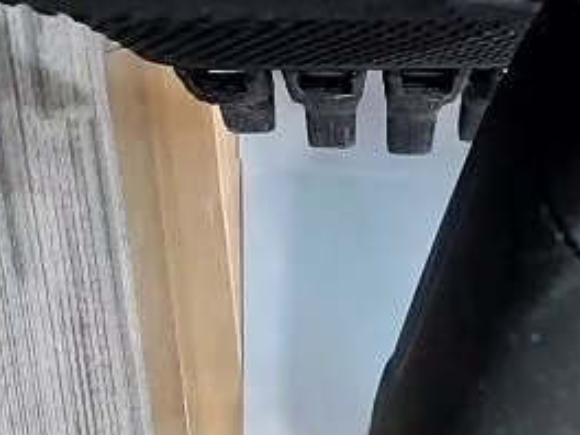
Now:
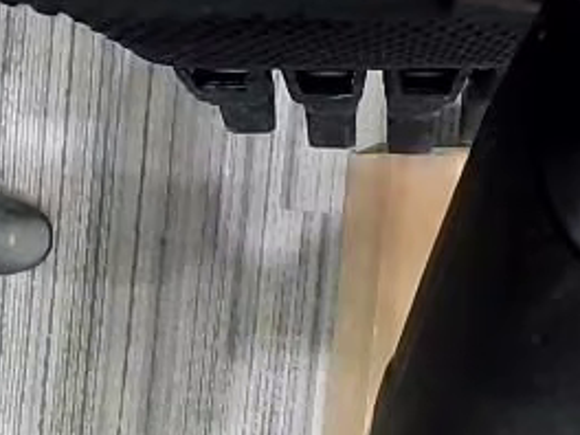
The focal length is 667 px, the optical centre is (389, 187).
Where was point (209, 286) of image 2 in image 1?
out of view
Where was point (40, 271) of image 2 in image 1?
out of view
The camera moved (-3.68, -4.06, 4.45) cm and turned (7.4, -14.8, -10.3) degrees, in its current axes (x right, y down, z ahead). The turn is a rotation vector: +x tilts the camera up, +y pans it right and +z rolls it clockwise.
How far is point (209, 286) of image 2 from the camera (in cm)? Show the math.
Same point in image 1: out of view, so can't triangulate
Depth ≈ 60.0 cm
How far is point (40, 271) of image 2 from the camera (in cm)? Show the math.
Same point in image 1: out of view, so can't triangulate
Depth ≈ 54.2 cm
